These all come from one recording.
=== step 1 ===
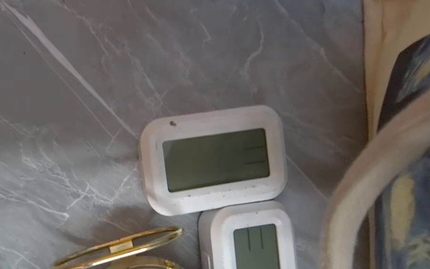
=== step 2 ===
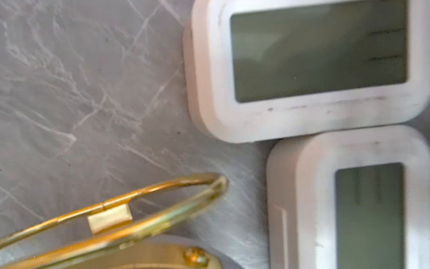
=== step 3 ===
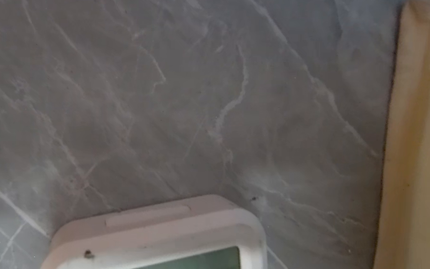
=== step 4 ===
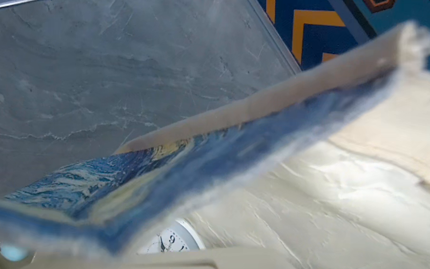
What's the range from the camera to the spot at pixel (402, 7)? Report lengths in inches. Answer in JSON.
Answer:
{"answer_in": 18.6}
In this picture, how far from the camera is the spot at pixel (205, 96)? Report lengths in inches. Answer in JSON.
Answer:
{"answer_in": 17.0}
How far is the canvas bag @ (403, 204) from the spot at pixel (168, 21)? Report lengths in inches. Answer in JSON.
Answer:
{"answer_in": 15.1}
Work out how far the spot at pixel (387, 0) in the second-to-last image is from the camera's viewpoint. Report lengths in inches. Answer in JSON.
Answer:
{"answer_in": 7.2}
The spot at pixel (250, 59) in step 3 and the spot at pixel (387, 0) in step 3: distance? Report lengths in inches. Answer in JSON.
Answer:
{"answer_in": 3.0}
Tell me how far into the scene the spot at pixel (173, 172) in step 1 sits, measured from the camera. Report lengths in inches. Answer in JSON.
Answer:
{"answer_in": 7.3}
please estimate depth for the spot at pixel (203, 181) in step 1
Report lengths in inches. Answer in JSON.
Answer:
{"answer_in": 7.5}
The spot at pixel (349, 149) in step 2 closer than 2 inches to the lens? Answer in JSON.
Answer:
{"answer": false}
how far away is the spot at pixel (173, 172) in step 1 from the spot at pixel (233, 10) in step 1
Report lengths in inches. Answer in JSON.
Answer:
{"answer_in": 4.8}
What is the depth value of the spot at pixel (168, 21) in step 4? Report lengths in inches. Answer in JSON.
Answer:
{"answer_in": 18.0}
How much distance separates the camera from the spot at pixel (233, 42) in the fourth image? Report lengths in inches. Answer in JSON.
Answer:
{"answer_in": 19.3}
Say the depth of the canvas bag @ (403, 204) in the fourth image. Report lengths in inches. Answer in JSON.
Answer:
{"answer_in": 5.7}
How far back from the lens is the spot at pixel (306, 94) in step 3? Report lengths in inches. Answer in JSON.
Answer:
{"answer_in": 6.7}
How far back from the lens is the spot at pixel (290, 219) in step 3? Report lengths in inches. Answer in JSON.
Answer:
{"answer_in": 6.6}
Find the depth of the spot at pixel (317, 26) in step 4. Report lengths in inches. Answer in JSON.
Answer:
{"answer_in": 22.0}
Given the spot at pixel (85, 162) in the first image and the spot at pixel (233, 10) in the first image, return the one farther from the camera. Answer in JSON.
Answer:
{"answer": "spot at pixel (233, 10) in the first image"}
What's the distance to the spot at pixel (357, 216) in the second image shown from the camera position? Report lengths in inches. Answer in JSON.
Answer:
{"answer_in": 5.1}
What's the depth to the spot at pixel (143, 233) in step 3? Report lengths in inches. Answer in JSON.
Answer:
{"answer_in": 4.5}
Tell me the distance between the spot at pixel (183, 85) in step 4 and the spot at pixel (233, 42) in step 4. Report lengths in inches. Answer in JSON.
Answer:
{"answer_in": 4.4}
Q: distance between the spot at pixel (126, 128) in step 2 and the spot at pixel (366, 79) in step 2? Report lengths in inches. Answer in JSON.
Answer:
{"answer_in": 3.7}
